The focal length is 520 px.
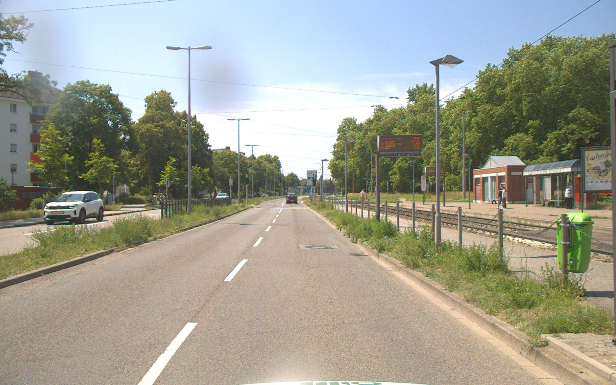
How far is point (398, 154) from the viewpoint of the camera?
1980 centimetres

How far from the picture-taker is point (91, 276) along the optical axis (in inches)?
378

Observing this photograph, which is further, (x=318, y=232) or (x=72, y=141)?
(x=72, y=141)

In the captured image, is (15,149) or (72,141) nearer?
(72,141)

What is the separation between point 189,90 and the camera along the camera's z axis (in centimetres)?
2705

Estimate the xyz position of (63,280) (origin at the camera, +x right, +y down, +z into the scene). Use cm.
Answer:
(-441, 153, 916)

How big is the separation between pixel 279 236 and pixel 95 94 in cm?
4693

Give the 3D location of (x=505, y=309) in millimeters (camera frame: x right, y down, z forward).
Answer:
(2272, 1351, 6108)

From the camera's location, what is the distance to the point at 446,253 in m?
10.5

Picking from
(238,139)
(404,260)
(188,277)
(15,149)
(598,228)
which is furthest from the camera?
(15,149)

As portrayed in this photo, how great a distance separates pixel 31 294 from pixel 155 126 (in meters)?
74.5

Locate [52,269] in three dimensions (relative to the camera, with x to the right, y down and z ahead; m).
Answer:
(-4.88, 1.43, 9.69)

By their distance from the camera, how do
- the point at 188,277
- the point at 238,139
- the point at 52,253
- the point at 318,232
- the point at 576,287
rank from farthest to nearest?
the point at 238,139
the point at 318,232
the point at 52,253
the point at 188,277
the point at 576,287

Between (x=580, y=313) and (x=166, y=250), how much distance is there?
11128 millimetres

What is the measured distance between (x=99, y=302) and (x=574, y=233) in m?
6.49

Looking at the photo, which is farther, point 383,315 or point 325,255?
point 325,255

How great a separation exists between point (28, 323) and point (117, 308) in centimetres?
108

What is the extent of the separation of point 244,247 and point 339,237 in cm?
472

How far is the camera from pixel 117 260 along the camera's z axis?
11.9m

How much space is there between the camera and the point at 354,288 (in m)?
8.59

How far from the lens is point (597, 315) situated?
533 cm

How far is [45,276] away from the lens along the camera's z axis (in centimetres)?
940

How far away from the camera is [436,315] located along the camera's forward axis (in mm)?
6634
